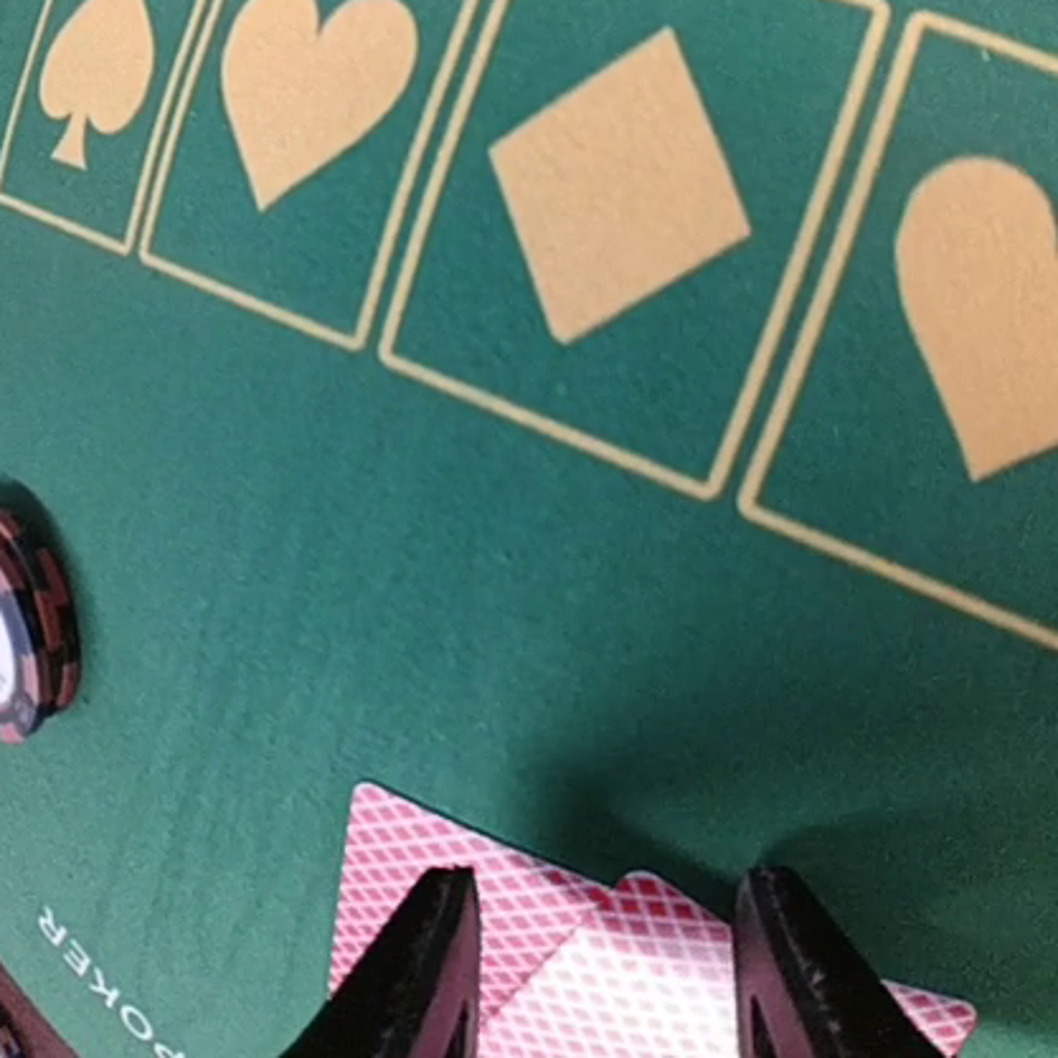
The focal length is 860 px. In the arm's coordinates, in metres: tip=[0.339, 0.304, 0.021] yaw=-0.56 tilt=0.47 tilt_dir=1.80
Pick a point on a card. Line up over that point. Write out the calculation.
Card: at (534, 901)
Spot straight below the gripper: (623, 889)
Error right in the image ≈ -0.011 m
Error up in the image ≈ -0.005 m
Image right, in the arm's axes = (cos(yaw), sin(yaw)) = (cos(-0.56), sin(-0.56)) = (0.847, -0.531)
Image up, in the arm's axes = (-sin(yaw), cos(yaw)) = (0.531, 0.847)
Move = error right × image right + error up × image up = -0.011 × (0.847, -0.531) + (-0.005) × (0.531, 0.847) = (-0.012, 0.002) m
Goal = tip + move = (0.339, 0.304) + (-0.012, 0.002) = (0.327, 0.306) m
Length of the move = √((-0.012)² + 0.002²) = 0.012 m
Lined up before moving (within 0.02 m)? 0.012 < 0.02, so yes
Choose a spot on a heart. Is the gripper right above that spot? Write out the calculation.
Heart: at (1046, 338)
Spot straight below the gripper: (623, 889)
Error right in the image ≈ 0.045 m
Error up in the image ≈ 0.066 m
Image right, in the arm's axes = (cos(yaw), sin(yaw)) = (cos(-0.56), sin(-0.56)) = (0.847, -0.531)
Image up, in the arm's axes = (-sin(yaw), cos(yaw)) = (0.531, 0.847)
Move = error right × image right + error up × image up = 0.045 × (0.847, -0.531) + 0.066 × (0.531, 0.847) = (0.073, 0.032) m
Goal = tip + move = (0.339, 0.304) + (0.073, 0.032) = (0.412, 0.336) m
Length of the move = √(0.073² + 0.032²) = 0.080 m
Lined up (within 0.02 m)? 0.080 ≥ 0.02, so no
